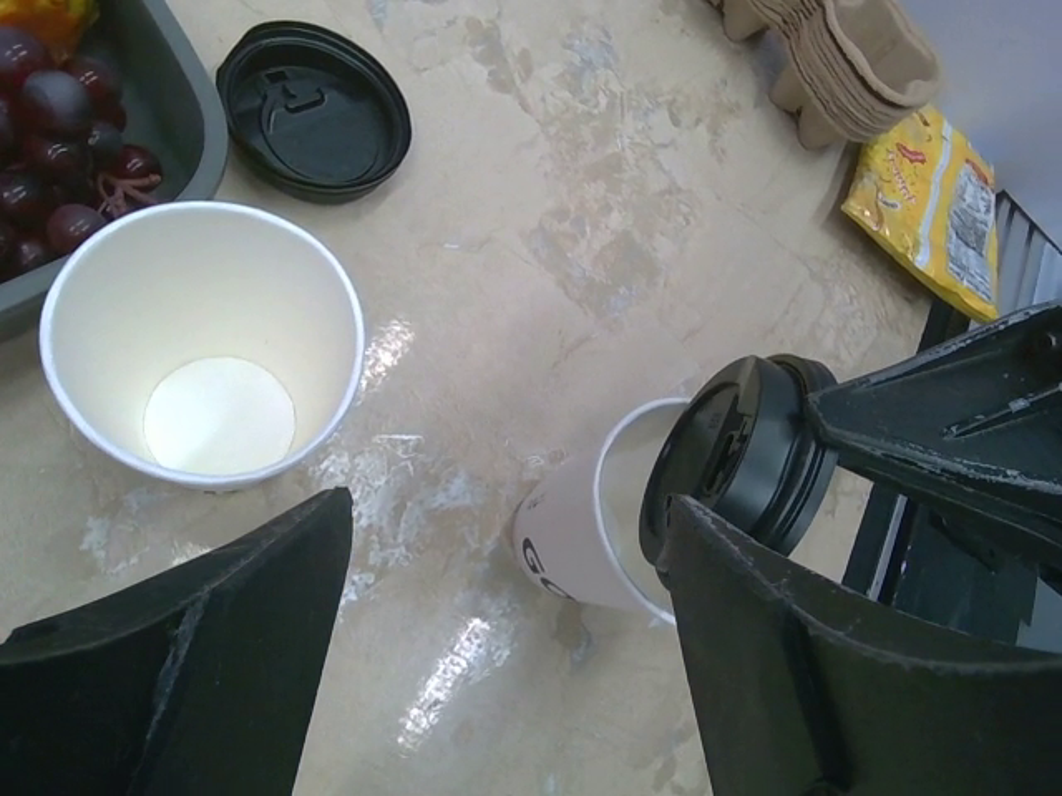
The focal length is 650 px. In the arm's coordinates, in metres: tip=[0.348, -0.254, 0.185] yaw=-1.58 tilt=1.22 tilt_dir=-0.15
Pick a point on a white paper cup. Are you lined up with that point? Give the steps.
White paper cup: pixel (576, 523)
Spot straight below the gripper: (379, 574)
Offset right in the picture ≈ 0.060 m
Offset up in the picture ≈ 0.015 m
Picture right, in the arm's axes = (cos(yaw), sin(yaw)) = (cos(-1.58), sin(-1.58)) = (-0.009, -1.000)
Picture up, in the arm's axes = (-sin(yaw), cos(yaw)) = (1.000, -0.009)
Move = offset right × picture right + offset up × picture up = 0.060 × (-0.009, -1.000) + 0.015 × (1.000, -0.009) = (0.014, -0.060) m
Target = tip + move = (0.348, -0.254) + (0.014, -0.060) = (0.362, -0.314) m
Distance to move = √(0.014² + (-0.060)²) = 0.062 m
Lined up (within 0.02 m)? 0.062 ≥ 0.02, so no
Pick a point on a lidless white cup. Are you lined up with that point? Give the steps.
Lidless white cup: pixel (204, 327)
Spot straight below the gripper: (379, 574)
Offset right in the picture ≈ -0.086 m
Offset up in the picture ≈ 0.090 m
Picture right, in the arm's axes = (cos(yaw), sin(yaw)) = (cos(-1.58), sin(-1.58)) = (-0.009, -1.000)
Picture up, in the arm's axes = (-sin(yaw), cos(yaw)) = (1.000, -0.009)
Move = offset right × picture right + offset up × picture up = -0.086 × (-0.009, -1.000) + 0.090 × (1.000, -0.009) = (0.091, 0.085) m
Target = tip + move = (0.348, -0.254) + (0.091, 0.085) = (0.439, -0.169) m
Distance to move = √(0.091² + 0.085²) = 0.125 m
Lined up (within 0.02 m)? 0.125 ≥ 0.02, so no
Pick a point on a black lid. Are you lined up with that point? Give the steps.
Black lid: pixel (316, 111)
Spot straight below the gripper: (379, 574)
Offset right in the picture ≈ -0.058 m
Offset up in the picture ≈ 0.226 m
Picture right, in the arm's axes = (cos(yaw), sin(yaw)) = (cos(-1.58), sin(-1.58)) = (-0.009, -1.000)
Picture up, in the arm's axes = (-sin(yaw), cos(yaw)) = (1.000, -0.009)
Move = offset right × picture right + offset up × picture up = -0.058 × (-0.009, -1.000) + 0.226 × (1.000, -0.009) = (0.227, 0.056) m
Target = tip + move = (0.348, -0.254) + (0.227, 0.056) = (0.575, -0.198) m
Distance to move = √(0.227² + 0.056²) = 0.234 m
Lined up (within 0.02 m)? 0.234 ≥ 0.02, so no
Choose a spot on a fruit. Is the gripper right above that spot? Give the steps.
Fruit: pixel (75, 223)
Spot straight below the gripper: (379, 574)
Offset right in the picture ≈ -0.135 m
Offset up in the picture ≈ 0.120 m
Picture right, in the arm's axes = (cos(yaw), sin(yaw)) = (cos(-1.58), sin(-1.58)) = (-0.009, -1.000)
Picture up, in the arm's axes = (-sin(yaw), cos(yaw)) = (1.000, -0.009)
Move = offset right × picture right + offset up × picture up = -0.135 × (-0.009, -1.000) + 0.120 × (1.000, -0.009) = (0.121, 0.134) m
Target = tip + move = (0.348, -0.254) + (0.121, 0.134) = (0.469, -0.120) m
Distance to move = √(0.121² + 0.134²) = 0.181 m
Lined up (within 0.02 m)? 0.181 ≥ 0.02, so no
